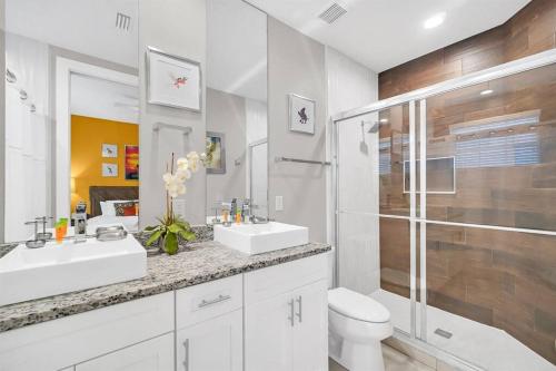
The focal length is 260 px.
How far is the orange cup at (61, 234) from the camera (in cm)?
115.9
